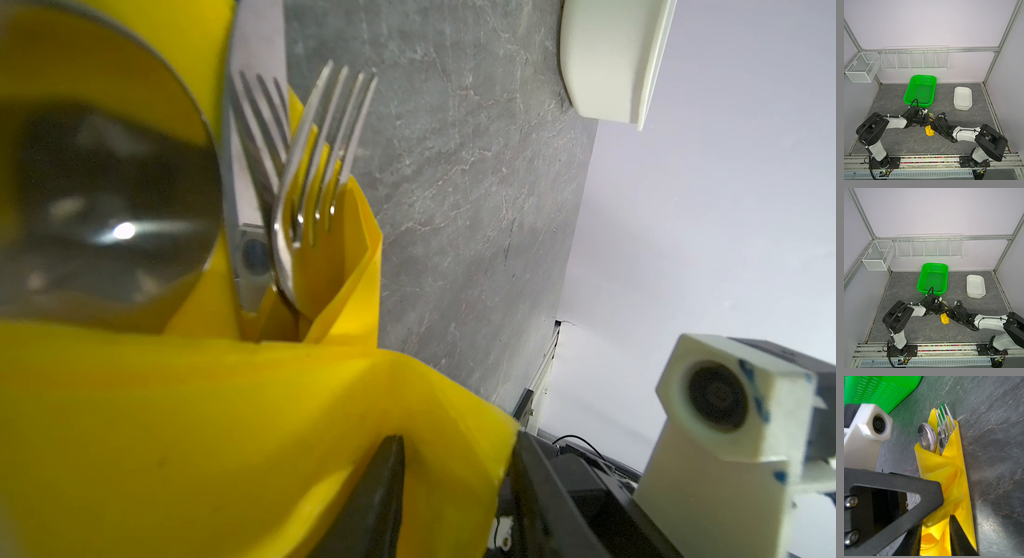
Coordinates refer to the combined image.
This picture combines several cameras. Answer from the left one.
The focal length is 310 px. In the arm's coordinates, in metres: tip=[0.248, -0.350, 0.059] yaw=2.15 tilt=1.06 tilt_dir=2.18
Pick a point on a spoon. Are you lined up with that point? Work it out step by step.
Spoon: at (101, 203)
Spot straight below the gripper: (346, 400)
Gap right in the image ≈ -0.039 m
Gap up in the image ≈ 0.074 m
Image right, in the arm's axes = (cos(yaw), sin(yaw)) = (cos(2.15), sin(2.15)) = (-0.547, 0.837)
Image up, in the arm's axes = (-sin(yaw), cos(yaw)) = (-0.837, -0.547)
Move = gap right × image right + gap up × image up = -0.039 × (-0.547, 0.837) + 0.074 × (-0.837, -0.547) = (-0.041, -0.073) m
Target = tip + move = (0.248, -0.350) + (-0.041, -0.073) = (0.207, -0.423) m
Length of the move = √((-0.041)² + (-0.073)²) = 0.084 m
Lined up (within 0.02 m)? 0.084 ≥ 0.02, so no
